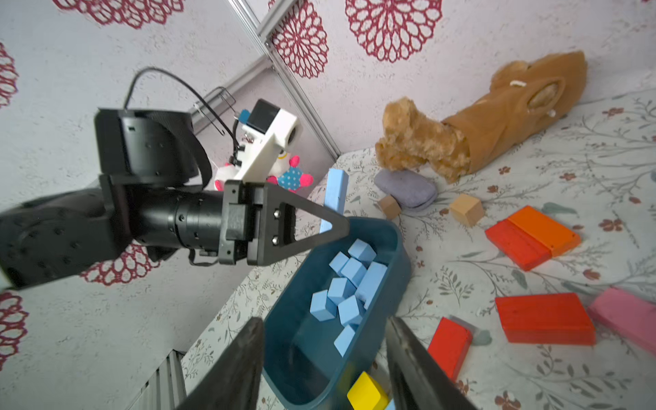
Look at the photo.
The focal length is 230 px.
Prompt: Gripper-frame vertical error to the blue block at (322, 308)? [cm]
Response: Down by 20.2 cm.

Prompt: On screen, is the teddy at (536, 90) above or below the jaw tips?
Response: Above.

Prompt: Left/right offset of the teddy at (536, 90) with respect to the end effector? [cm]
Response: Right by 25.1 cm.

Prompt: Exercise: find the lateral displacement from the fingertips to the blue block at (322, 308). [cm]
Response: Left by 0.7 cm.

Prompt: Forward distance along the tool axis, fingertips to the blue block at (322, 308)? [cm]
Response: 18.0 cm.

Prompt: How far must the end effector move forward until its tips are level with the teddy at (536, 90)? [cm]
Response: 24.1 cm.

